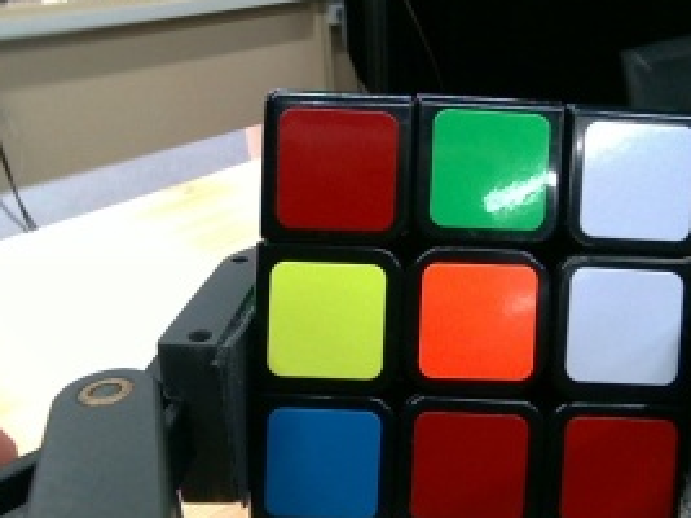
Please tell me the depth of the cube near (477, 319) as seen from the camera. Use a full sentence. The cube near (477, 319) has a depth from the camera of 3.1 inches.
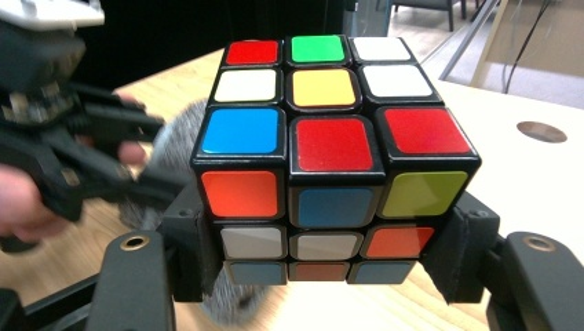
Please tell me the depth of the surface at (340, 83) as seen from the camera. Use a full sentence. The surface at (340, 83) has a depth from the camera of 3.0 inches.
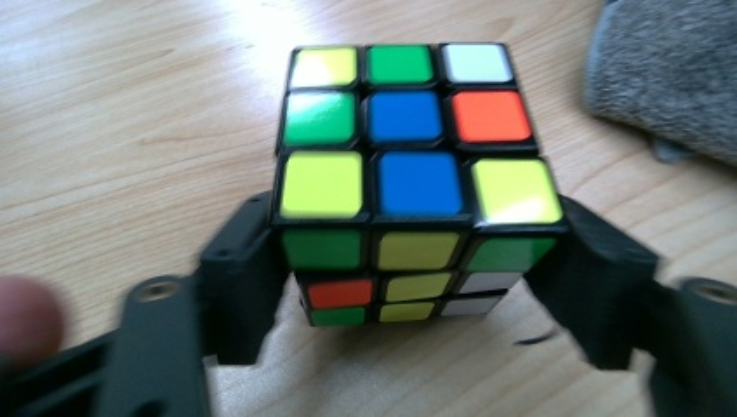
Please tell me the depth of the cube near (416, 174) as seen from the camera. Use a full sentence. The cube near (416, 174) has a depth from the camera of 2.7 inches.
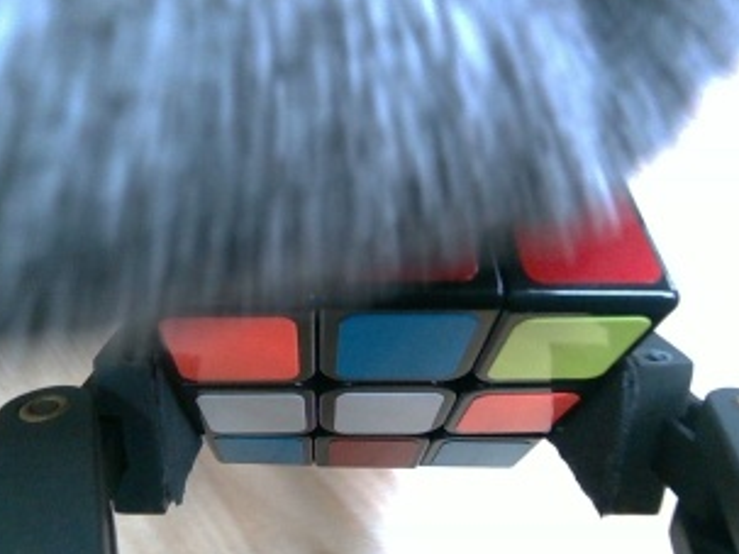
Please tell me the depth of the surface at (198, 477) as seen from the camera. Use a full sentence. The surface at (198, 477) has a depth from the camera of 5.0 inches.
